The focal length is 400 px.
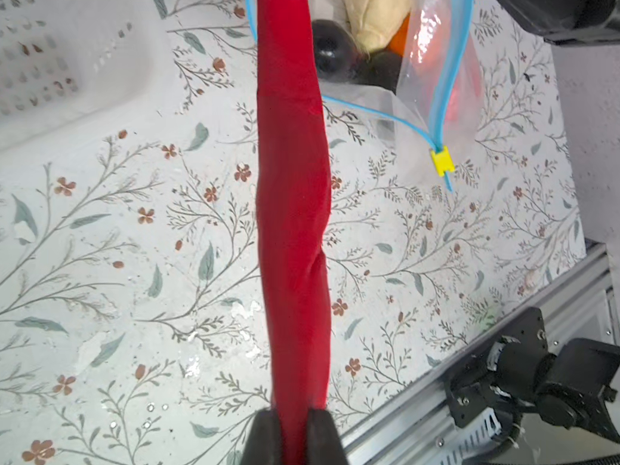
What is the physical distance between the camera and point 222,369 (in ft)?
1.21

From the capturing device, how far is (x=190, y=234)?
346mm

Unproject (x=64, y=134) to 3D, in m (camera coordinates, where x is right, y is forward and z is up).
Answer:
(-0.132, 0.206, 0.049)

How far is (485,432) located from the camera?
560 millimetres

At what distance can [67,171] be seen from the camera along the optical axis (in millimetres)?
296

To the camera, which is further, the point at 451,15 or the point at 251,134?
the point at 251,134

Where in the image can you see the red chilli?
(289,159)

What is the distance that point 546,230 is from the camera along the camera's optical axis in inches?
24.45

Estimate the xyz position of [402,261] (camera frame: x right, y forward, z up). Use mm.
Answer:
(105, 474, -30)

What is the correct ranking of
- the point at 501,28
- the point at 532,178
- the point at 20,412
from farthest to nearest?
1. the point at 532,178
2. the point at 501,28
3. the point at 20,412

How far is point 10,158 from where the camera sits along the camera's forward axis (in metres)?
0.19

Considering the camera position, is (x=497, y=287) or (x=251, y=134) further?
(x=497, y=287)

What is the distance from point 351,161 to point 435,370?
0.27 m

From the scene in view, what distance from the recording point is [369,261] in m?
0.45

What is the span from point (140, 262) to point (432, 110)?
24.9 cm

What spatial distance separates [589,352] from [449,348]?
5.66 inches

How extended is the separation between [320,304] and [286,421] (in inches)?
1.12

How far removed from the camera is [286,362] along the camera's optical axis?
0.10 meters
